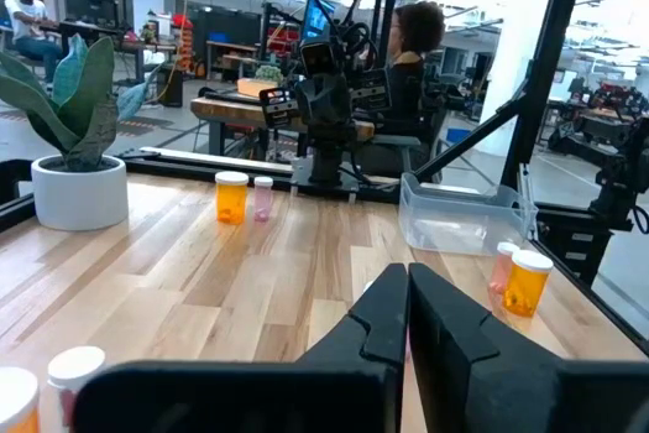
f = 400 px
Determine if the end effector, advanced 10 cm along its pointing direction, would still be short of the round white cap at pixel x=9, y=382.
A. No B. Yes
A. No

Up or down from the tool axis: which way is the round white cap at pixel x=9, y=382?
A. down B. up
A. down

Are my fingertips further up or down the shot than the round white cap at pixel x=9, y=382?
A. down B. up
B. up

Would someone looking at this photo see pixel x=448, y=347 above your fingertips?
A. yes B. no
B. no

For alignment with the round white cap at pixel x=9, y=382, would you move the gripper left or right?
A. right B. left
B. left

